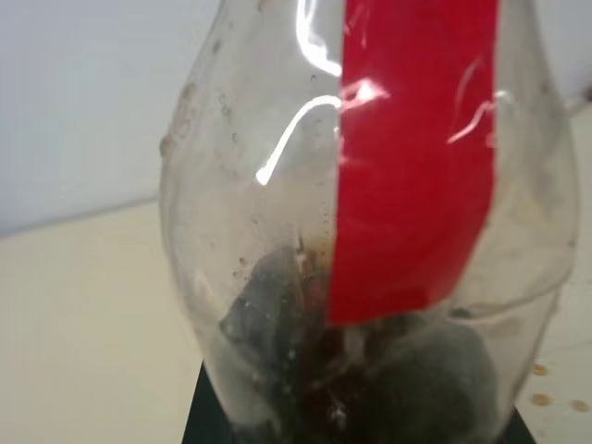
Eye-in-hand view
Has point (144, 201) got more than 100 cm of space between it and the camera?
Answer:
nope
Guess how far point (100, 195) is from the lens. Reply in plain English.
Answer:
Close to 51.7 cm.
From this vantage point, how far off is point (553, 398)? Reply in plain English.
Answer:
It's 19.2 cm away.
how far between point (100, 195) and point (578, 317)
Reply in plain English.
Answer:
Estimated: 54.8 cm.
For the log: distance between point (144, 201) and point (84, 164)? Reply in plain English.
Answer:
About 9.1 cm.
Estimate, in the real 3D scene, the distance from point (555, 388) to point (553, 398). Reply in plain English.
Answer:
My estimate is 0.7 cm.
Order point (555, 388) and point (578, 317) by distance to the camera: which is closest? Reply in plain English.
Answer:
Point (555, 388), I think.
In this image, is point (114, 75) over 90 cm away from the camera?
Answer:
nope
